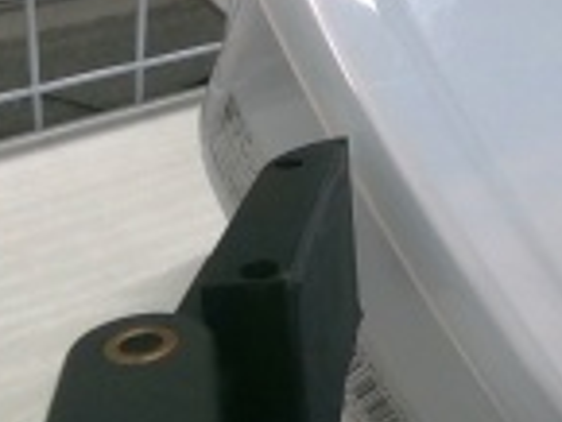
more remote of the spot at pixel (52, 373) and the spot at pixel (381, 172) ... The spot at pixel (52, 373)
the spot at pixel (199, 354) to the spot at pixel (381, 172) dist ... 10.1 cm
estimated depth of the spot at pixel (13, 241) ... 45.0 cm
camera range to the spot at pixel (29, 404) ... 38.5 cm
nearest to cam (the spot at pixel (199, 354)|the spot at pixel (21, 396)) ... The spot at pixel (199, 354)
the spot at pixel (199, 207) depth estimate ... 48.4 cm
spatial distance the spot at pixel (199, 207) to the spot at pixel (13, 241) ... 9.4 cm
